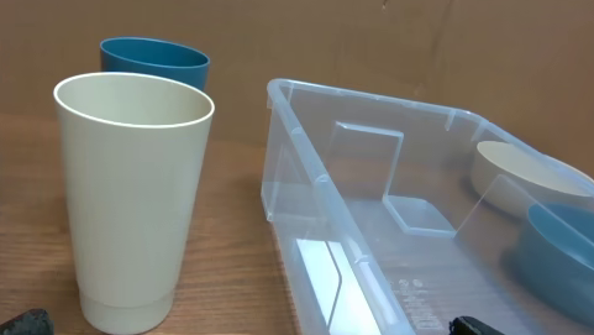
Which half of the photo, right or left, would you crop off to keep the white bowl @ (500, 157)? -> Left
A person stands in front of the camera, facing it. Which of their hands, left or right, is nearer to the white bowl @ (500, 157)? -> Left
